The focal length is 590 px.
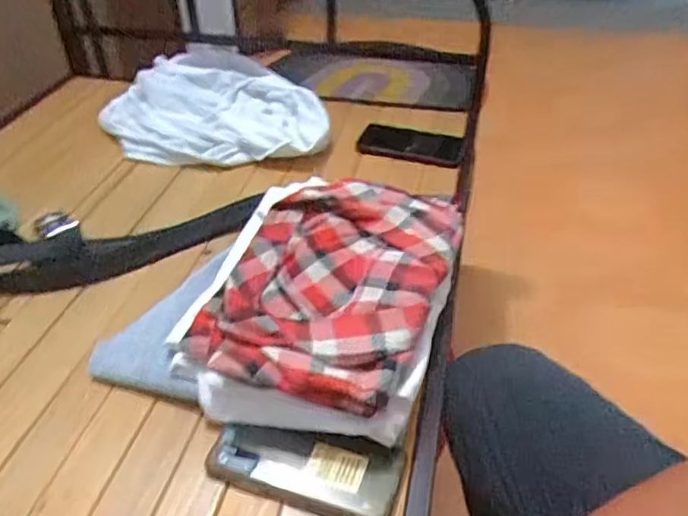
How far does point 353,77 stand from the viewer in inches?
56.54

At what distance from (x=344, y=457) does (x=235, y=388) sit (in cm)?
11.3

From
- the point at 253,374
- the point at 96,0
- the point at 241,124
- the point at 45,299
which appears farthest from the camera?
the point at 96,0

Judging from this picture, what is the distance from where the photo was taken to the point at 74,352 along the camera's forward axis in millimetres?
664

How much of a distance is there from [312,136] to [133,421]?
19.66 inches

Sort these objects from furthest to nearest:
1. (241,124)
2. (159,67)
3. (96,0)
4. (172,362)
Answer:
(96,0), (159,67), (241,124), (172,362)

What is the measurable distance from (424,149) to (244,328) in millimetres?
553

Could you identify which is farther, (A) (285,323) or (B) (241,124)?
(B) (241,124)

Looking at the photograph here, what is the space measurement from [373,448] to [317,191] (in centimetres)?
29.3

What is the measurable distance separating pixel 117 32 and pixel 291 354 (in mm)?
945

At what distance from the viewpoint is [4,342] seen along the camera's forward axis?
0.658 metres

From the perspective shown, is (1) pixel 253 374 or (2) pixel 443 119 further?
(2) pixel 443 119

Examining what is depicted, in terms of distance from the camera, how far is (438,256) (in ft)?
1.976

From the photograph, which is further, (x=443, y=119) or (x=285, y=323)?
(x=443, y=119)

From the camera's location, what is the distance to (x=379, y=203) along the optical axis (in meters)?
0.676

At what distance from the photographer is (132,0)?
1.100 m

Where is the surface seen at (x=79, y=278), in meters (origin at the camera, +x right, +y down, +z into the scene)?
(-0.322, 0.024, 0.719)

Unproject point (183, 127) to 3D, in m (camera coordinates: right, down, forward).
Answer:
(-0.256, -0.209, 0.943)

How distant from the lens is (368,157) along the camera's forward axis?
93.8 cm

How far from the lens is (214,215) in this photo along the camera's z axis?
0.762 m

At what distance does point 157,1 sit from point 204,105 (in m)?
0.241

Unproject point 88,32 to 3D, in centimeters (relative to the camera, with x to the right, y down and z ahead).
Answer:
(-51.0, -45.1, 118.0)

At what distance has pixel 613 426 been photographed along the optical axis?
1.652ft
